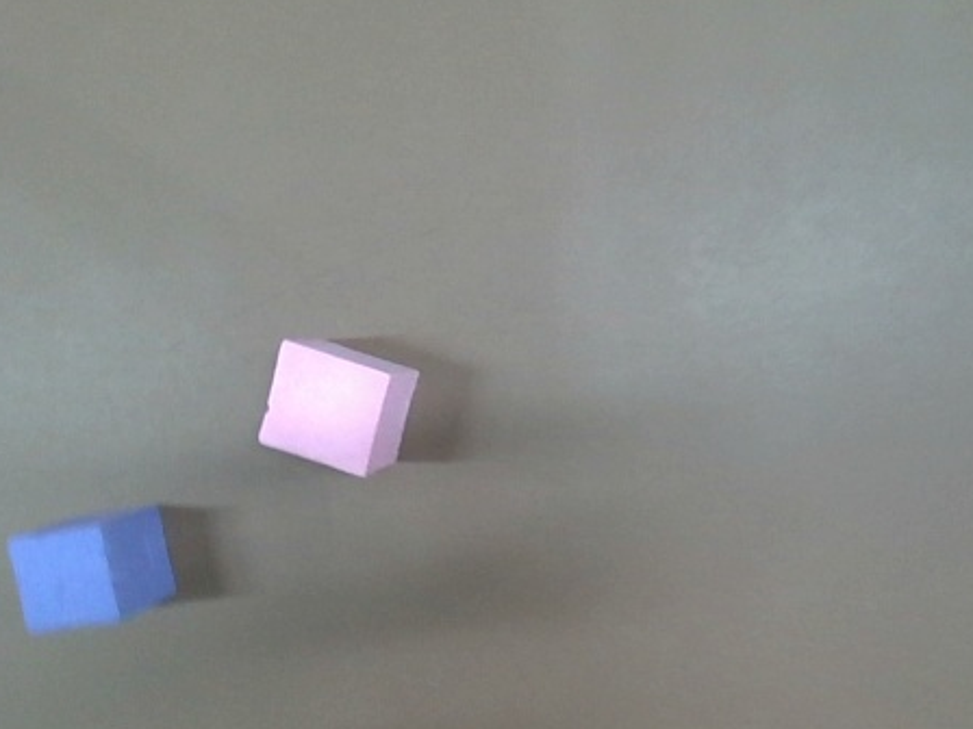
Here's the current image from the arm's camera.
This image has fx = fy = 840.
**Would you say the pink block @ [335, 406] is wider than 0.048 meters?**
Yes

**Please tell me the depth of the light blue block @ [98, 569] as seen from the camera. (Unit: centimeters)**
48.1 centimeters

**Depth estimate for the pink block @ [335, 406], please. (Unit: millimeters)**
457 millimeters

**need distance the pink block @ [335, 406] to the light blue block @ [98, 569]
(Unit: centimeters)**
17.3 centimeters

